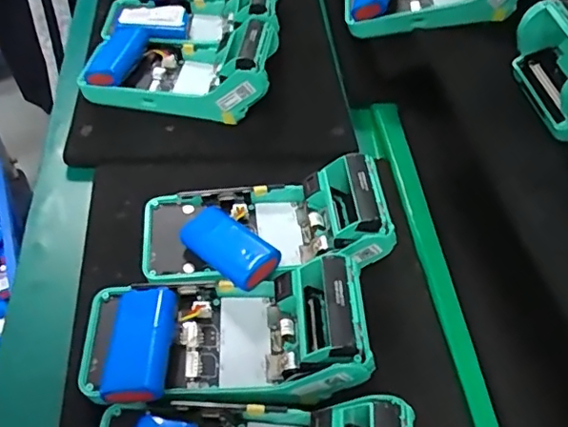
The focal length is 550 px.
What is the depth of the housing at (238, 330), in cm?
33.1
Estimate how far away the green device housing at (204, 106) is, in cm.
48.9
